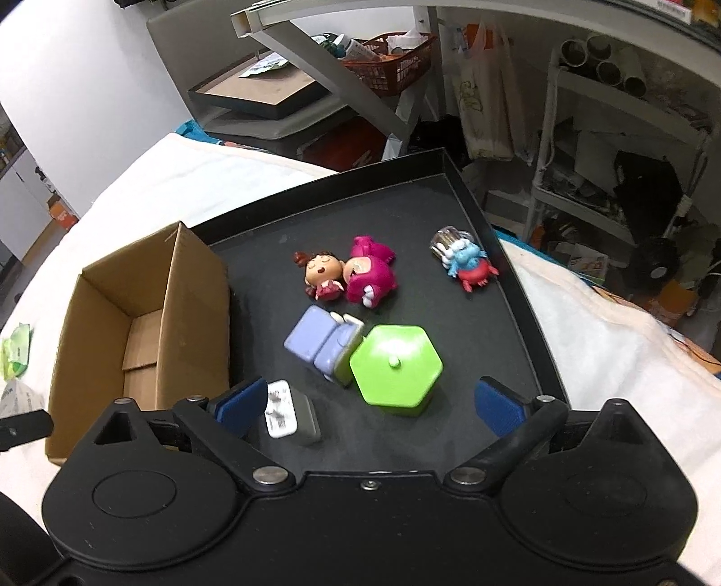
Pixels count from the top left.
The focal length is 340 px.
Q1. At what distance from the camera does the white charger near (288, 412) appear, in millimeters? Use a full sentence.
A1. Along the camera's viewing axis, the white charger near (288, 412) is 196 millimeters out.

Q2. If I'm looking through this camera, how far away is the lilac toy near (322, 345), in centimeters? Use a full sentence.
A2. The distance between the lens and the lilac toy near (322, 345) is 22.2 centimeters.

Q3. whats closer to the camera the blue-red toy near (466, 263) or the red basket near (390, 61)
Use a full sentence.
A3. Measured from the camera, the closer of the blue-red toy near (466, 263) and the red basket near (390, 61) is the blue-red toy.

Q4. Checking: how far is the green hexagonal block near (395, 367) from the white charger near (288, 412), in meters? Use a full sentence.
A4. Going straight from the green hexagonal block near (395, 367) to the white charger near (288, 412) covers 0.073 meters.

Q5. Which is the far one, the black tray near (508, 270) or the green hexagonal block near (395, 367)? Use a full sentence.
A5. Comparing how far the black tray near (508, 270) and the green hexagonal block near (395, 367) are from the camera, the farther is the black tray.

